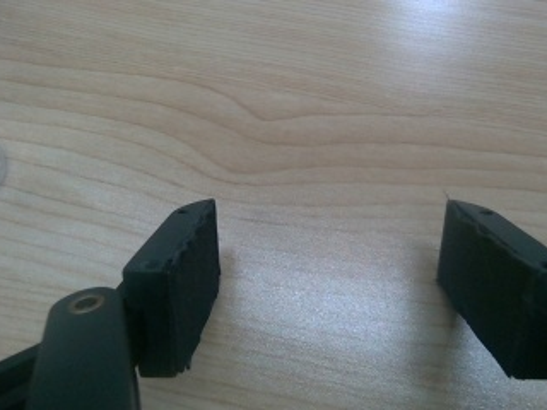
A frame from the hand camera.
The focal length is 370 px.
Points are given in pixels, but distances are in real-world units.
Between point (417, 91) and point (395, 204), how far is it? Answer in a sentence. I get 5.3 centimetres.
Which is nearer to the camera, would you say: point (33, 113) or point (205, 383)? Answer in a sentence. Point (205, 383) is nearer.
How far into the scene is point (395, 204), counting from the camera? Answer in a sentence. Point (395, 204) sits about 11.8 centimetres away.
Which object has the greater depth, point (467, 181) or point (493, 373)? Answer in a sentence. The farther one is point (467, 181).
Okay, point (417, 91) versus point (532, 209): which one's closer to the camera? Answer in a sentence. Point (532, 209) is closest.
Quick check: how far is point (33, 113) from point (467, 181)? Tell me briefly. Roughly 16.0 centimetres in a straight line.
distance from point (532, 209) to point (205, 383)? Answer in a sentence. My estimate is 11.1 centimetres.
